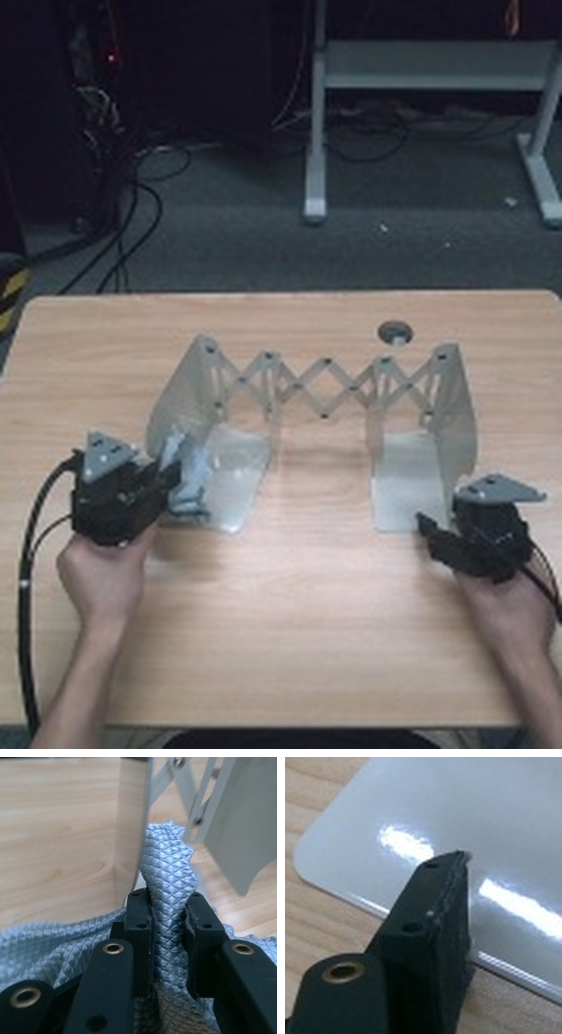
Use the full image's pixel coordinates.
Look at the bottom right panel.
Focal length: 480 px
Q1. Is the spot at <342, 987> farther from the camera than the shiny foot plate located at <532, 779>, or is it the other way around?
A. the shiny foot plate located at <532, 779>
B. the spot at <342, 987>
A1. A. the shiny foot plate located at <532, 779>

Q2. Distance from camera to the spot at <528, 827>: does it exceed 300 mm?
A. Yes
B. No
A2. B. No

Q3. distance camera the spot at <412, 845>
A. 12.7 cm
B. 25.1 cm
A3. A. 12.7 cm

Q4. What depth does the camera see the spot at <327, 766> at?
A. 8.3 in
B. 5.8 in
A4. B. 5.8 in

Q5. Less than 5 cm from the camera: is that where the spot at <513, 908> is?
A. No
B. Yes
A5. A. No

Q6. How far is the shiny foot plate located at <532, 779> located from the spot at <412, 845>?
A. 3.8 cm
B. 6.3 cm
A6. A. 3.8 cm

